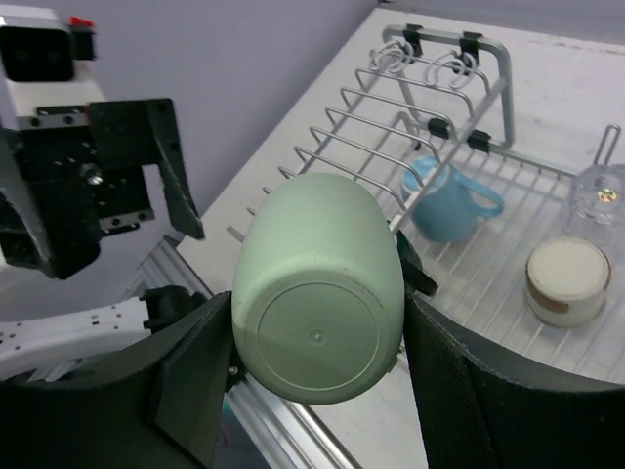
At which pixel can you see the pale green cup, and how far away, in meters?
(317, 250), 0.116 meters

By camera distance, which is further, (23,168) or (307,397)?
(23,168)

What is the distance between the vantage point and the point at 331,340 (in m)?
0.119

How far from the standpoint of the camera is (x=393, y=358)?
12.5cm

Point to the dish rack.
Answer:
(429, 117)

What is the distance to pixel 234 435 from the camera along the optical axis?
580 mm

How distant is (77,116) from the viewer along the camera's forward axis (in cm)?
27.1

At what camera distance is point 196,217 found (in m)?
0.284

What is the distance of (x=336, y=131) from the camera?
47.0 cm

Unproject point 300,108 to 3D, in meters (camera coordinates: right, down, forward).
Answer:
(-0.043, -0.284, 0.830)

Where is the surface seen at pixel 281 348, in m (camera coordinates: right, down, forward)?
(-0.012, 0.034, 0.121)

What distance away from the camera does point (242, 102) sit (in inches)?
31.73

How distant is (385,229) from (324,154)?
0.619m

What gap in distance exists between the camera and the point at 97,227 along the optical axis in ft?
0.891

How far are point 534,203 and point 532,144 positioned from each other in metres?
0.100

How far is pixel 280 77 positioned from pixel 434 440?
0.851 m

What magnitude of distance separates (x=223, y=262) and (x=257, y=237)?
0.631 metres

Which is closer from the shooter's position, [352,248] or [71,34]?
[352,248]

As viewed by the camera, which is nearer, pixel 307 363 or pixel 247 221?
pixel 307 363
